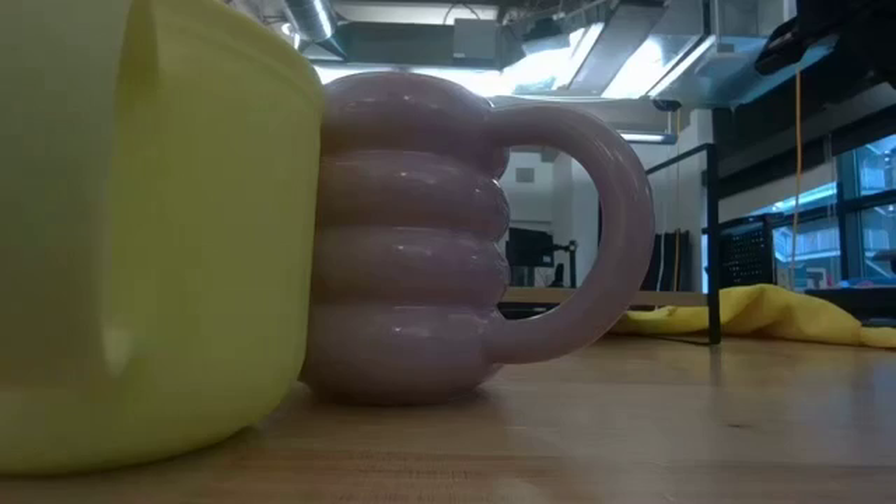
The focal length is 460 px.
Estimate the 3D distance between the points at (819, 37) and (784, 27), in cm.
6.6
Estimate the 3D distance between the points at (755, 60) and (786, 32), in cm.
5.0
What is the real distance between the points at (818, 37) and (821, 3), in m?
0.036
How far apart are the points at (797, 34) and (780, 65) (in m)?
0.036
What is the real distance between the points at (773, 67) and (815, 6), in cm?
6.8
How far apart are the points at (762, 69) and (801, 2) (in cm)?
7.2
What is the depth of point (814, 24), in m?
0.379
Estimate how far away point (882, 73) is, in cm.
38.0
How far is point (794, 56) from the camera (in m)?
0.415
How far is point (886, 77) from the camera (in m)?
0.381
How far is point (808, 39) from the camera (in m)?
0.408
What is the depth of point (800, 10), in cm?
38.2
